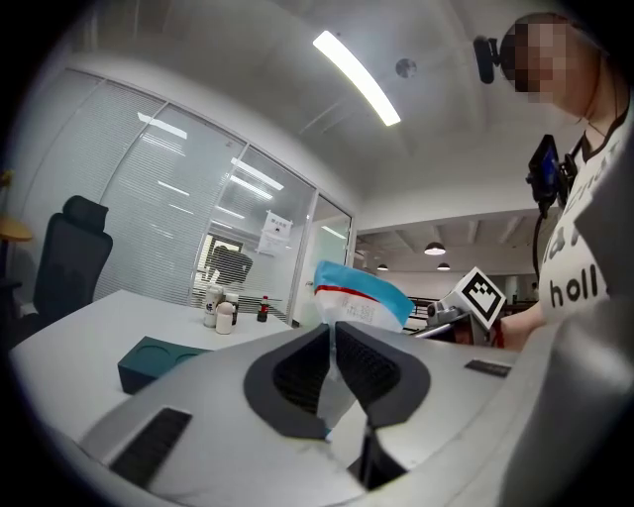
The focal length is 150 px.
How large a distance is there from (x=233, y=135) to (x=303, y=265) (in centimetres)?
177.1

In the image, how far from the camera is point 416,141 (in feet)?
6.757

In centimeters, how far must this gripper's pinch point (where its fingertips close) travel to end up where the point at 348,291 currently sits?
2.3

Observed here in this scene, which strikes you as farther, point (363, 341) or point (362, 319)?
point (362, 319)

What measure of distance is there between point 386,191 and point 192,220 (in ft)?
9.214

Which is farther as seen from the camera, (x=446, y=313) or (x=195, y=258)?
(x=195, y=258)

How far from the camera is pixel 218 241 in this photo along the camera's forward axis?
3.985ft

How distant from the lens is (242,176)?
4.478 ft

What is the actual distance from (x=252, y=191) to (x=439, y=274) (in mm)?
5718

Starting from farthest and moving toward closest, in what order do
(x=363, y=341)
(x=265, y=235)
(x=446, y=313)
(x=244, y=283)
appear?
(x=265, y=235) > (x=244, y=283) > (x=446, y=313) > (x=363, y=341)

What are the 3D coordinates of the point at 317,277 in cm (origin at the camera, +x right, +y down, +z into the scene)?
(-0.7, 2.4, 12.4)

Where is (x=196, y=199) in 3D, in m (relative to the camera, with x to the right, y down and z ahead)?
(-1.159, -0.445, 1.064)

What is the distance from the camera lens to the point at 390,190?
2.435 meters

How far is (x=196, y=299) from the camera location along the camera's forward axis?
3.457 ft

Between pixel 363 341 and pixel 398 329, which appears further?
pixel 398 329

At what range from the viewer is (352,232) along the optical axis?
261.4 centimetres

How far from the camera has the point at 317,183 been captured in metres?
2.112

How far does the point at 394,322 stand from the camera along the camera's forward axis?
0.376 ft

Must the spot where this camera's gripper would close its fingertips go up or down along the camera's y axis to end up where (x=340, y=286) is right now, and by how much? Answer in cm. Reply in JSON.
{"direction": "up", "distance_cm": 2.2}

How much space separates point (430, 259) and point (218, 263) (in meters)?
5.814

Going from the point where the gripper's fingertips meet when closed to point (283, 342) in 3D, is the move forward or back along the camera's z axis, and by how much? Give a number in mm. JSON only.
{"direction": "back", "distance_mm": 33}

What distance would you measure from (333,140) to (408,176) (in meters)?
1.471

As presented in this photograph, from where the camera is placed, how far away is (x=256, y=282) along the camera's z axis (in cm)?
146.1

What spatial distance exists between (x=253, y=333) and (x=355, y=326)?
2.397ft

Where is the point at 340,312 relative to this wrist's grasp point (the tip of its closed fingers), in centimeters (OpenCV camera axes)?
(0.4, -0.2, 0.6)

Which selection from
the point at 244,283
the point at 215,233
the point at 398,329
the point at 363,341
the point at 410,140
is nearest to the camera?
the point at 363,341

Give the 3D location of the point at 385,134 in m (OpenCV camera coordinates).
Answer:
(1.000, -1.904, 2.017)
